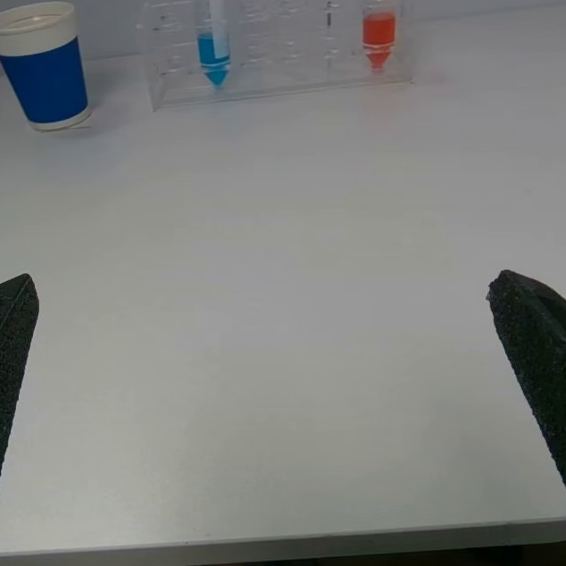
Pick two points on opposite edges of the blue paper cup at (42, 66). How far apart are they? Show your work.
Physical size ~ 6.5 cm
Opposite edges: (5, 72), (80, 61)
Size in pixels = sqrt((80 - 5)**2 + (72 - 61)**2) = 76 px
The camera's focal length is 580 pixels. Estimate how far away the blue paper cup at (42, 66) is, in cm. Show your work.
Depth = focal length * physical size / size in pixels = 580 * 6.5 / 76 = 49.6 cm
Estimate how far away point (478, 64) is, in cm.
52.7
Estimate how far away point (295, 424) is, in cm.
25.8
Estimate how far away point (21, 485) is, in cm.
25.3
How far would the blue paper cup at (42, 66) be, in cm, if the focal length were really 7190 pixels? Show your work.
Depth = focal length * physical size / size in pixels = 7190 * 6.5 / 76 = 614.9 cm
